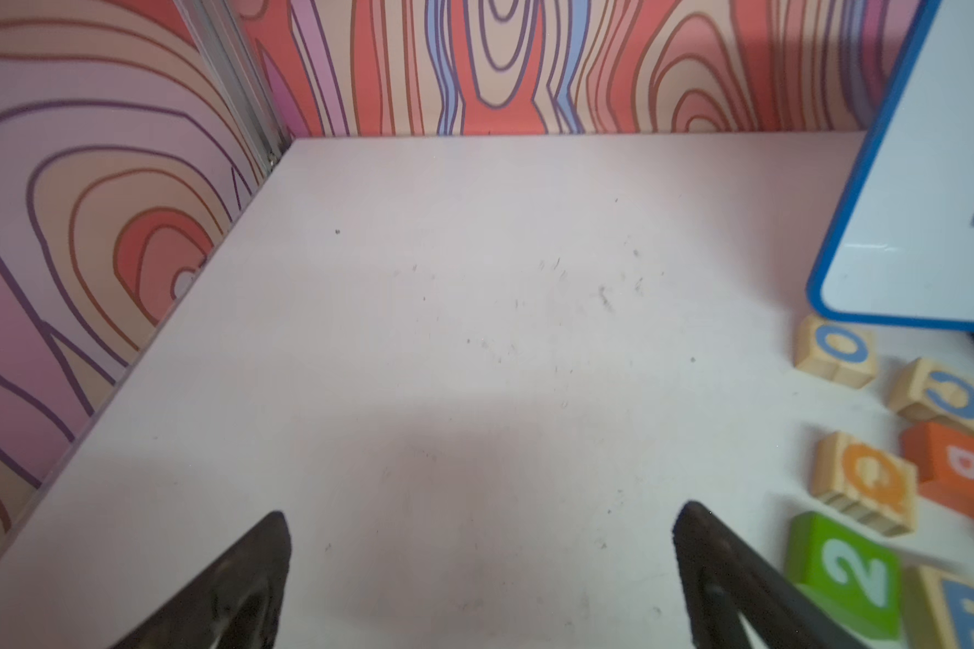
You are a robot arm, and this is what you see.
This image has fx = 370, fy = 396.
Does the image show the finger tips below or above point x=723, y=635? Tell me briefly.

In the image, the finger tips are above point x=723, y=635.

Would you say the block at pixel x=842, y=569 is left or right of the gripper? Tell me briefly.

Right.

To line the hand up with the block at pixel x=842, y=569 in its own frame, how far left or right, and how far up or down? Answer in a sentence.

The sideways and vertical offset from the gripper's axis to the block at pixel x=842, y=569 is 14.6 cm to the right and 5.7 cm down.

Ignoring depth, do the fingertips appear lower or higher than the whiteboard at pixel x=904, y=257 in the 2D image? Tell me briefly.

The fingertips are lower in the 2D image.

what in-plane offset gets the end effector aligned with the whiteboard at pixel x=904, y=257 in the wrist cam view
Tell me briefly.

Approximately 22.3 cm to the right and 3.1 cm up.

